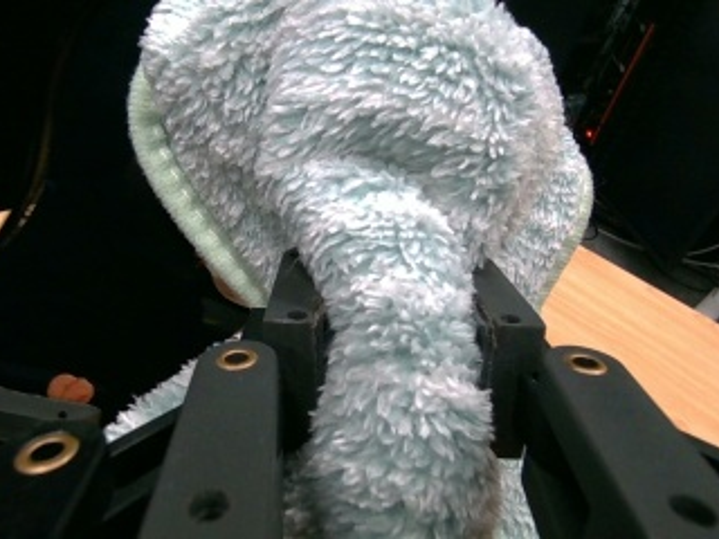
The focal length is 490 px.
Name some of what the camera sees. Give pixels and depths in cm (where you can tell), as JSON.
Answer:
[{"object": "cloth", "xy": [374, 169], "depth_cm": 8.5}, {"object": "plate", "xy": [95, 270]}]

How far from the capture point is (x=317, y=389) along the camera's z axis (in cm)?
7.8

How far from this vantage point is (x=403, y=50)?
8.2cm

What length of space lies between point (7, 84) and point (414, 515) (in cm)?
124.4

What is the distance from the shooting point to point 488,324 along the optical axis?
7.9cm

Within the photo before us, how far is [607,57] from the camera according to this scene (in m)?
1.70

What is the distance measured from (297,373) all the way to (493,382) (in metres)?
0.03

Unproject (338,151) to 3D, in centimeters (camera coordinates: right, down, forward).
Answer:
(-0.4, -2.0, 8.4)

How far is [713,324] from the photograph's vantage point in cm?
46.2

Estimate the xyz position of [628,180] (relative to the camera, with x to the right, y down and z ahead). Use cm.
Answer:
(94.2, -31.3, 174.3)

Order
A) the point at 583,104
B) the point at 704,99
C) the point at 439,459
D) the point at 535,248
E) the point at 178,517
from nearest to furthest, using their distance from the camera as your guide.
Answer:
1. the point at 178,517
2. the point at 439,459
3. the point at 535,248
4. the point at 704,99
5. the point at 583,104

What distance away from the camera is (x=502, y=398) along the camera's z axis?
0.259ft

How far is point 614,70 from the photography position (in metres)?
1.71

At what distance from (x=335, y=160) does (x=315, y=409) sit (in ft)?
0.14

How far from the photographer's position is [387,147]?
0.276 ft

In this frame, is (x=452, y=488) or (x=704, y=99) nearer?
(x=452, y=488)

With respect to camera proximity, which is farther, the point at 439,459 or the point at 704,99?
the point at 704,99

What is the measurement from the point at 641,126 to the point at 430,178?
191.6 centimetres
